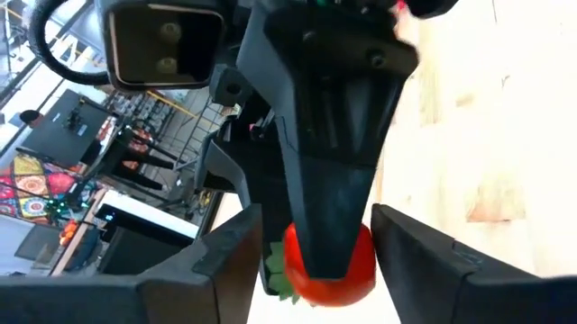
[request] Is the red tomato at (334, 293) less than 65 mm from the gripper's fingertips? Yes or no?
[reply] yes
